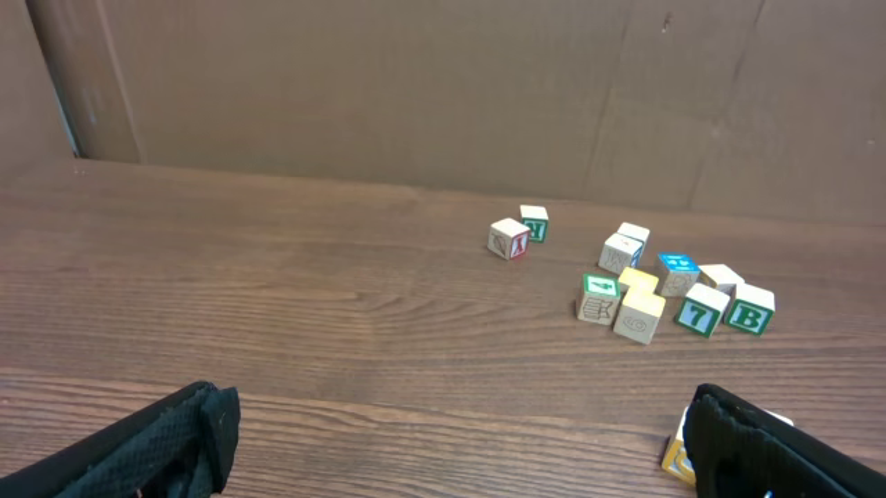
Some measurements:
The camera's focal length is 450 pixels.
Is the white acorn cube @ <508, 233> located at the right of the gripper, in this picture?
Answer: Yes
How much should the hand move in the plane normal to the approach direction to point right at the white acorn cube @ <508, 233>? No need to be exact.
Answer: Right by 3 inches, down by 5 inches
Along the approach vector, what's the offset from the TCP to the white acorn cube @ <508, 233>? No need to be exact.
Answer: 14 inches
